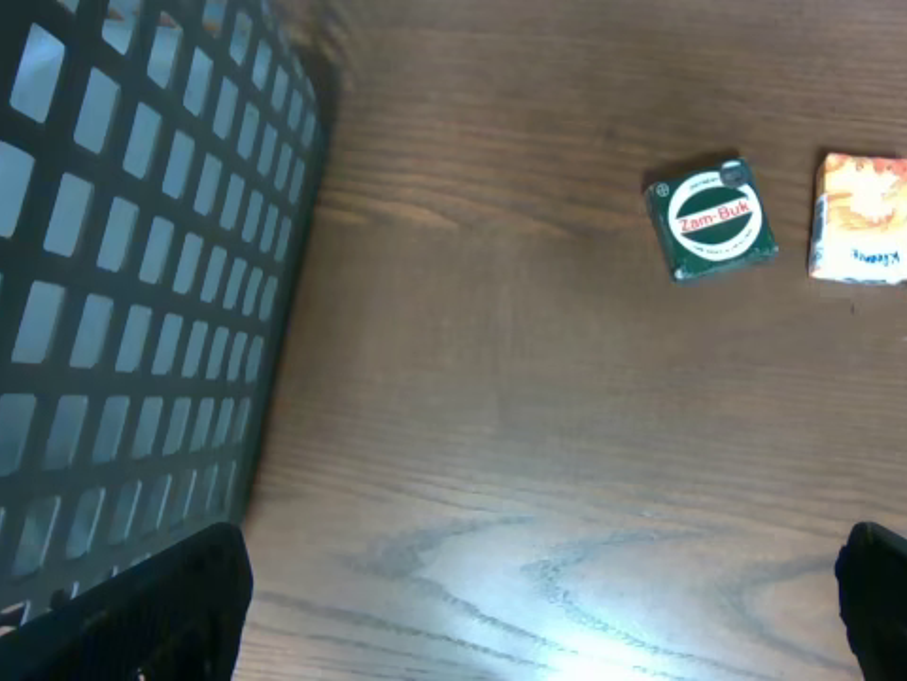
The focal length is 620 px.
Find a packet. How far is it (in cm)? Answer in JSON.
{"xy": [862, 246], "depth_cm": 36.1}
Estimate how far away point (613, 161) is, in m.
0.406
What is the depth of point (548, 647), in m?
0.371
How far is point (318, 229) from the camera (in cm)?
41.3
